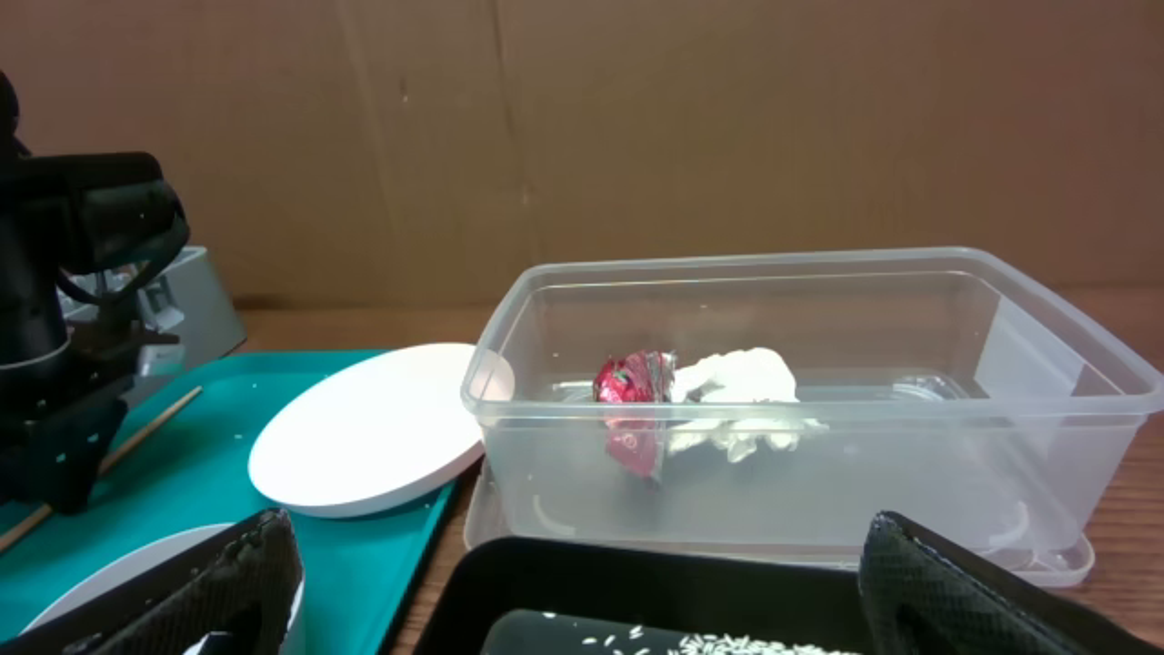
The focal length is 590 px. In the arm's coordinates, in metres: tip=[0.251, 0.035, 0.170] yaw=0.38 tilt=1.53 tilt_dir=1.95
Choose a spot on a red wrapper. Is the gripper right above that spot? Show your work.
Red wrapper: at (637, 379)
Spot straight below the gripper: below the picture
Offset right in the picture ≈ 0.027 m
Offset up in the picture ≈ 0.277 m
Picture right, in the arm's axes = (cos(yaw), sin(yaw)) = (cos(0.38), sin(0.38)) = (0.929, 0.371)
Picture up, in the arm's axes = (-sin(yaw), cos(yaw)) = (-0.371, 0.929)
Move = offset right · picture right + offset up · picture up = 0.027 · (0.929, 0.371) + 0.277 · (-0.371, 0.929) = (-0.078, 0.267) m
New position = tip + move = (0.251, 0.035) + (-0.078, 0.267) = (0.173, 0.302) m
Distance to move = √((-0.078)² + 0.267²) = 0.278 m
Lined up (within 0.02 m)? 0.278 ≥ 0.02, so no
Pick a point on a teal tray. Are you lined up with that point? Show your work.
Teal tray: at (175, 488)
Spot straight below the gripper: below the picture
Offset right in the picture ≈ -0.300 m
Offset up in the picture ≈ 0.243 m
Picture right, in the arm's axes = (cos(yaw), sin(yaw)) = (cos(0.38), sin(0.38)) = (0.929, 0.371)
Picture up, in the arm's axes = (-sin(yaw), cos(yaw)) = (-0.371, 0.929)
Move = offset right · picture right + offset up · picture up = -0.300 · (0.929, 0.371) + 0.243 · (-0.371, 0.929) = (-0.369, 0.114) m
New position = tip + move = (0.251, 0.035) + (-0.369, 0.114) = (-0.118, 0.149) m
Distance to move = √((-0.369)² + 0.114²) = 0.386 m
Lined up (within 0.02 m)? 0.386 ≥ 0.02, so no
